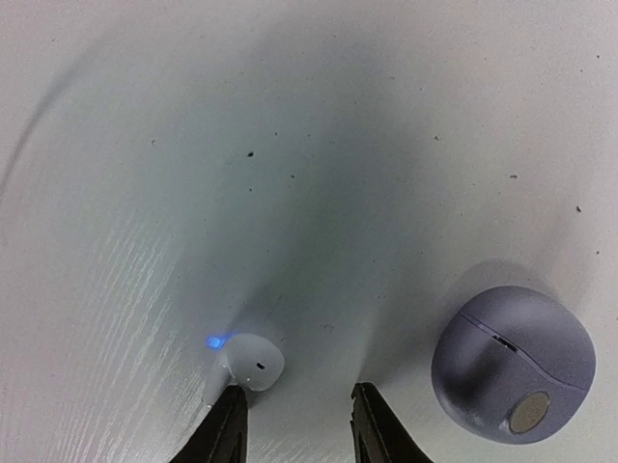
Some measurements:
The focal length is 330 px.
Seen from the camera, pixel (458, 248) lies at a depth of 3.7 in.
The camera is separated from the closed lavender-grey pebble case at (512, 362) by 2.8 in.
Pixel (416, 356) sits 3.8 in from the camera.
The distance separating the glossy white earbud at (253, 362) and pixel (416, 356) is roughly 2.0 in.
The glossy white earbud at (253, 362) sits 3.8 in from the camera.
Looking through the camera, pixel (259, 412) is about 3.8 in away.
